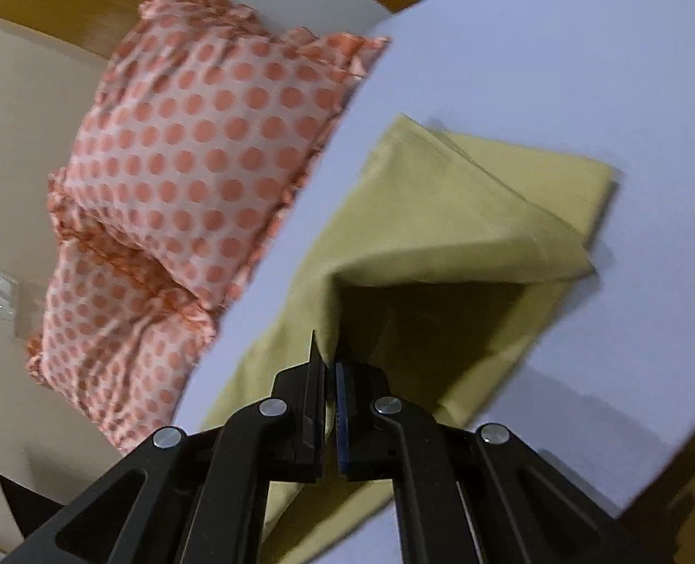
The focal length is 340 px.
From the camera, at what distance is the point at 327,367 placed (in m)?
0.104

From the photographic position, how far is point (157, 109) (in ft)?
1.166

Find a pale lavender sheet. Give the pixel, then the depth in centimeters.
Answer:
[580,60], 11.5 centimeters

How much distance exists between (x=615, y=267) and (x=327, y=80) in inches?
15.55

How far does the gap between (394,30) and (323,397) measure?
1.547ft

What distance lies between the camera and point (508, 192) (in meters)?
0.126

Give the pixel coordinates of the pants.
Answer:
(469, 220)

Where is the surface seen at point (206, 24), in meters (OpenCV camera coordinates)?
(-0.199, -0.366, 0.354)

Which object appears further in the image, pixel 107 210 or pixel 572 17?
pixel 107 210

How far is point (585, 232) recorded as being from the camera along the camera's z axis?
0.320 ft

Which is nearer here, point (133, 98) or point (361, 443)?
point (361, 443)

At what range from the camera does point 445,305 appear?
14.1cm

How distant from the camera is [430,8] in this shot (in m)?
0.300

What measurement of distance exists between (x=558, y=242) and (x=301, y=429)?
3.84 inches

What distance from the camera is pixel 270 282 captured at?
35.3 centimetres

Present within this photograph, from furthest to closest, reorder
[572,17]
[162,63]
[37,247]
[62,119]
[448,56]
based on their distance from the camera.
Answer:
[37,247] > [62,119] > [162,63] > [448,56] > [572,17]

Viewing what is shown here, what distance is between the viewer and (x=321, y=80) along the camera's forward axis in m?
0.371

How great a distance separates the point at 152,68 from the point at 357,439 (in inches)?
19.92

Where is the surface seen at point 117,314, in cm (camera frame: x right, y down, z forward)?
(-42.7, 6.9, 53.1)
